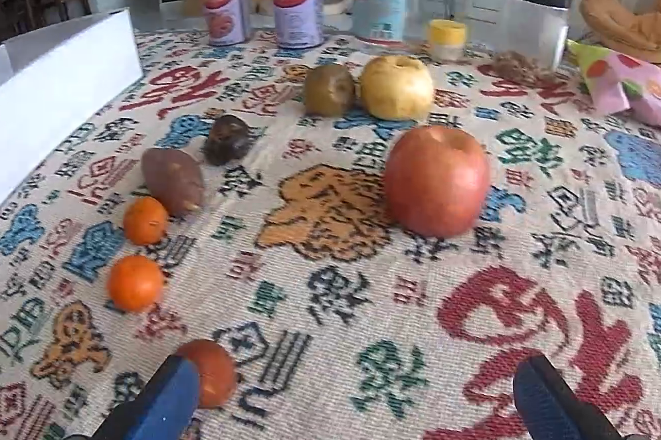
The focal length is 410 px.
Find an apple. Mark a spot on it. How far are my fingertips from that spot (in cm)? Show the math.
Where the fingertips would meet: at (356, 358), depth ≈ 12.9 cm
Apple: at (438, 176), depth ≈ 21.3 cm
Ahead = object depth - fingertip depth = 21.3 - 12.9 = 8.4 cm
Right of the fingertips ≈ 4.4 cm
Down from the fingertips ≈ -7.3 cm
Distance = sqrt(ahead^2 + right^2 + down^2) = sqrt(8.4^2 + 4.4^2 + (-7.3)^2) = 12.0 cm
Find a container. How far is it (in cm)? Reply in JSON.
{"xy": [227, 2], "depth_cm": 45.4}
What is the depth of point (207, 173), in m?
0.291
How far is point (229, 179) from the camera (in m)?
0.284
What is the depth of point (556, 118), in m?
0.357
